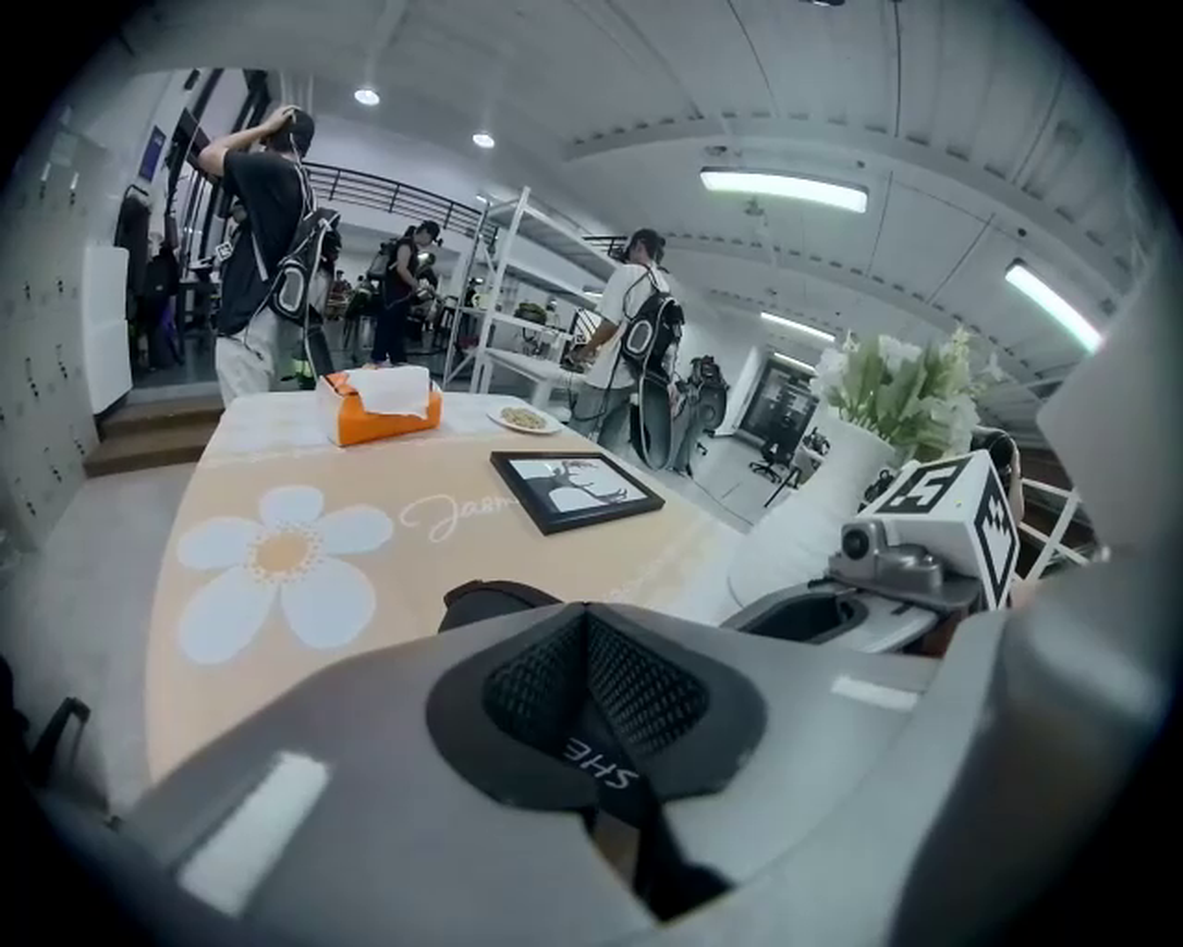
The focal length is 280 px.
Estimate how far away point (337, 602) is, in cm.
13.5
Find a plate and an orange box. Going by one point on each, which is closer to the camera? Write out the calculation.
Plate: at (494, 413), depth ~ 52.7 cm
Orange box: at (346, 422), depth ~ 26.3 cm
Comparison: 26.3 < 52.7
Closer: orange box
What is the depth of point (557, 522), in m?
0.277
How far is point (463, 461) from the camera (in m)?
0.341
